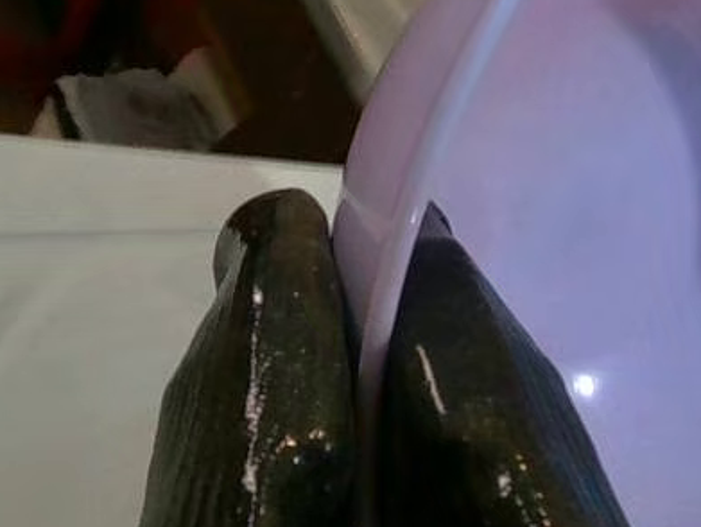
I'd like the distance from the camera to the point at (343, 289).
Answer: I'd say 7.2 centimeters.
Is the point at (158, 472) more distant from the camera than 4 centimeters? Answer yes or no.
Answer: yes
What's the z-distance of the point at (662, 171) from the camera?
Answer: 13.9 centimeters from the camera.
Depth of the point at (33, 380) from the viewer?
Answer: Estimated at 13.3 centimeters.
